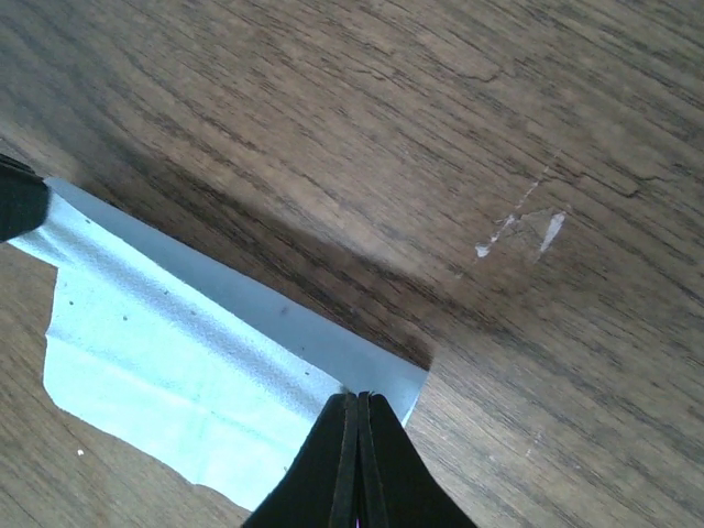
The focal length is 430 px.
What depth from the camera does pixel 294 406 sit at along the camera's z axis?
0.130 metres

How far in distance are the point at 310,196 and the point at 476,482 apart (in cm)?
9.9

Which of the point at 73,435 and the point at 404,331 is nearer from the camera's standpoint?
the point at 404,331

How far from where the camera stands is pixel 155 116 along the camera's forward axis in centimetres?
13.5

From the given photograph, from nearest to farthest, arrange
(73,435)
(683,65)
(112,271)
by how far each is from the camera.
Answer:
(683,65) < (112,271) < (73,435)

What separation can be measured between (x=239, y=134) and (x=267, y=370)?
7.2cm

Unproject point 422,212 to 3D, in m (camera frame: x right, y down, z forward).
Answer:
(0.020, -0.014, 0.119)

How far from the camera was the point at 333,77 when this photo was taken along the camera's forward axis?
119mm

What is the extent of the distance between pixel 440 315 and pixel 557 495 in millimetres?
62

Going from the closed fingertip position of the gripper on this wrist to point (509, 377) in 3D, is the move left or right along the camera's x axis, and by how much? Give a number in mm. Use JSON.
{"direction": "right", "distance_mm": 43}

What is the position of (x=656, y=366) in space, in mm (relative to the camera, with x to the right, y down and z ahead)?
(79, 27, 109)

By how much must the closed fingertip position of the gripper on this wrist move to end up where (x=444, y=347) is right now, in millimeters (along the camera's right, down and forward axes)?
(26, -10, 28)

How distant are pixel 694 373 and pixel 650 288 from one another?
24 mm

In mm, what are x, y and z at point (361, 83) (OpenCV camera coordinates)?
(3, -49, 117)

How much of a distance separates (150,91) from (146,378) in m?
0.096

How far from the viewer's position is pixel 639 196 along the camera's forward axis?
0.104 meters

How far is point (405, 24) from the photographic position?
111 mm

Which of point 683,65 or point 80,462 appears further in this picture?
point 80,462

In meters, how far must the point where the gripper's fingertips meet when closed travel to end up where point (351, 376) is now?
0.027

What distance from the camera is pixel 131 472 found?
0.165m

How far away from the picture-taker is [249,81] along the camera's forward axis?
0.125 meters

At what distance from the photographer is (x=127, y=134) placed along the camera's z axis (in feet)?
0.457

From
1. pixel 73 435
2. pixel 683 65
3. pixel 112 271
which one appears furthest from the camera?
pixel 73 435

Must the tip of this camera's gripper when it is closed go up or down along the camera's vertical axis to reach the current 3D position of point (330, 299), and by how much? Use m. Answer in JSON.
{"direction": "up", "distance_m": 0.024}

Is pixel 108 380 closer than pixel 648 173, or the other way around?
pixel 648 173

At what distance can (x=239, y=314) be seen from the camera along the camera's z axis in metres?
0.130

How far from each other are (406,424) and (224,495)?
74mm
